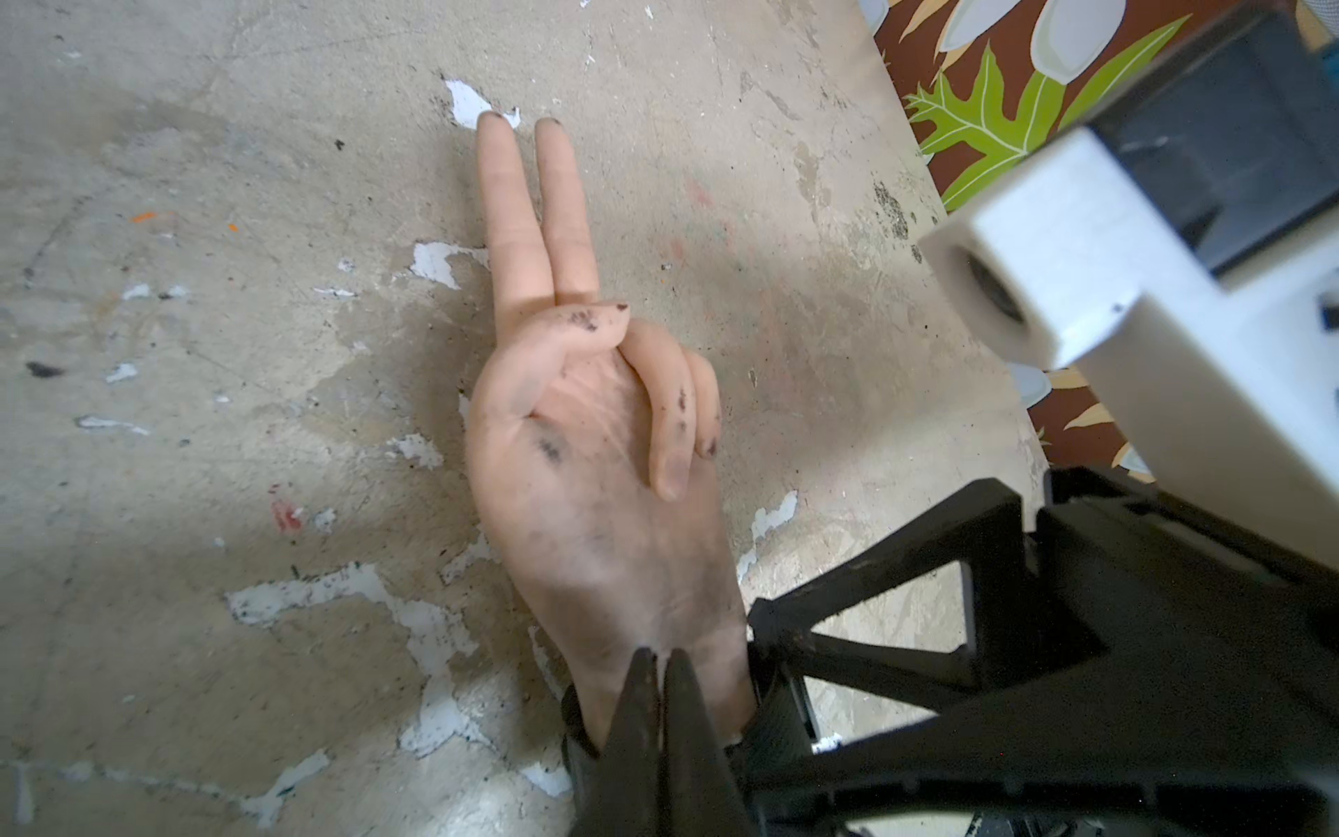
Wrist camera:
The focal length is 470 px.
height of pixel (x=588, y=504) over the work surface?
roughly 5.3 centimetres
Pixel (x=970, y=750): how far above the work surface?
roughly 11.4 centimetres
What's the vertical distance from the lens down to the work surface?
roughly 15.8 centimetres
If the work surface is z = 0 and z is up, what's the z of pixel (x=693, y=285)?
roughly 0.0 centimetres
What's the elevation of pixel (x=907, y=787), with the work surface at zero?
roughly 10.2 centimetres
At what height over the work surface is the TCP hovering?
roughly 7.1 centimetres
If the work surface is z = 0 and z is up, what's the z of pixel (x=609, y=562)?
roughly 5.3 centimetres
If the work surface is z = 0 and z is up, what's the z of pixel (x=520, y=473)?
roughly 5.2 centimetres
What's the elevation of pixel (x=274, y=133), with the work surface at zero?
roughly 0.0 centimetres
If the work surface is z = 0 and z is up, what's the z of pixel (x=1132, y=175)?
roughly 15.6 centimetres
